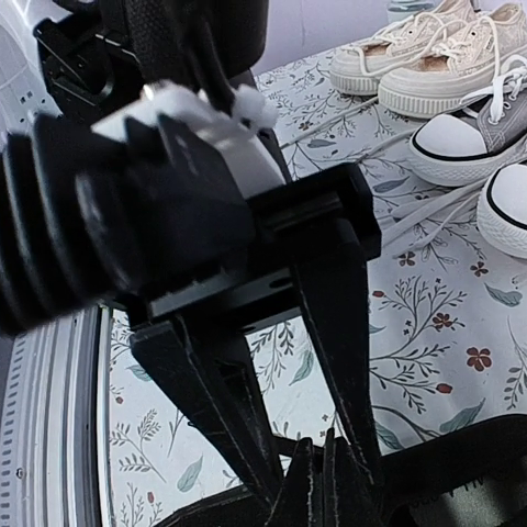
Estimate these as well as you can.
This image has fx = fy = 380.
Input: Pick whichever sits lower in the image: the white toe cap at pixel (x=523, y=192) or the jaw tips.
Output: The jaw tips.
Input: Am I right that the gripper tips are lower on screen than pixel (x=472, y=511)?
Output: No.
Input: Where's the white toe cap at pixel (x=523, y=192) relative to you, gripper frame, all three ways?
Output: Right: 13.7 cm, up: 3.4 cm, forward: 16.0 cm.
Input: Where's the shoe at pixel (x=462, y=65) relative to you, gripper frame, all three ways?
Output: Right: 15.3 cm, up: 13.1 cm, forward: 33.5 cm.
